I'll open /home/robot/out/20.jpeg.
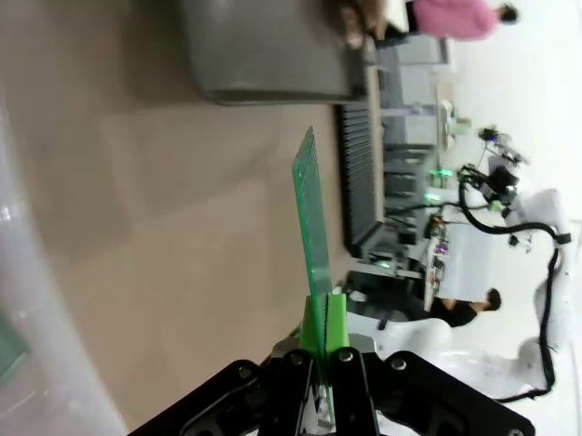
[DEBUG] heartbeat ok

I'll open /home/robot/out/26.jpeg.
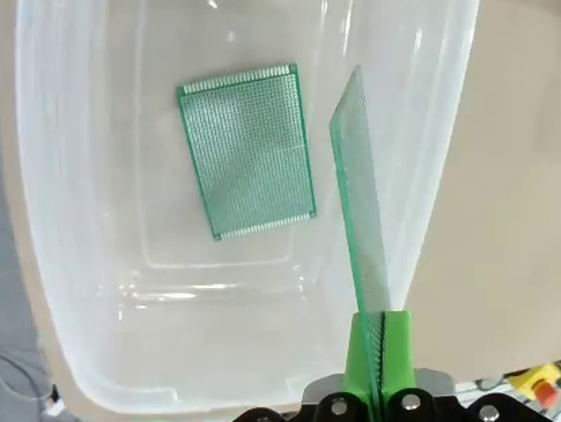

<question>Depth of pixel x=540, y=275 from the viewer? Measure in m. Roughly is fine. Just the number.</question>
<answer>0.47</answer>
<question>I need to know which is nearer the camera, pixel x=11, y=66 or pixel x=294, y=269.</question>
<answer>pixel x=11, y=66</answer>
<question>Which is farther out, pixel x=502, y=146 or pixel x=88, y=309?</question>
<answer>pixel x=502, y=146</answer>
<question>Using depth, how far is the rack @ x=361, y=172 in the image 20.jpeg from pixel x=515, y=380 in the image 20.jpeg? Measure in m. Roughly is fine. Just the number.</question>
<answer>0.70</answer>
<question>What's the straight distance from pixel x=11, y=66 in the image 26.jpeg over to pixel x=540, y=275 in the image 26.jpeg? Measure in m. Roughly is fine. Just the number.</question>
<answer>0.52</answer>
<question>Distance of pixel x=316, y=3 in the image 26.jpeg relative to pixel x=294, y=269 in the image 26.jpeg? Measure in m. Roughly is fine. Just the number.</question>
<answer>0.21</answer>
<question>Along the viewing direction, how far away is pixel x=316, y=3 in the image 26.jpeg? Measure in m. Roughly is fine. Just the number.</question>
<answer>0.30</answer>
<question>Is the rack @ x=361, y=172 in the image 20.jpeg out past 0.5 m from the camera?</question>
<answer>yes</answer>
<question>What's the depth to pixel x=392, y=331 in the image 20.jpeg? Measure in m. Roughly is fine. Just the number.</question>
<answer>0.89</answer>
